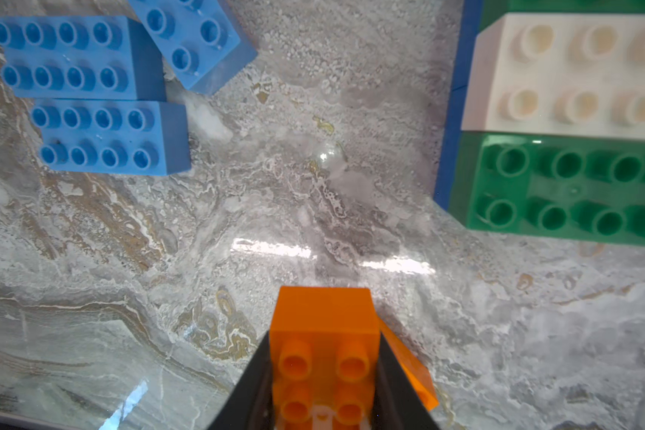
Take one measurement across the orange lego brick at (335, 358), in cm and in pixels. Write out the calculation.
Actual span ≈ 3.1 cm
Edges: (270, 358), (377, 358)
Apparent span = 377 - 270 = 107 px
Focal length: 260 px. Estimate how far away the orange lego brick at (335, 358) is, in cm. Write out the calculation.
Distance = focal length × actual span / apparent span = 260 × 3.1 / 107 = 7.5 cm
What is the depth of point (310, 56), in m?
0.119
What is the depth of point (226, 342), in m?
0.163
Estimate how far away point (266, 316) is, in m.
0.155
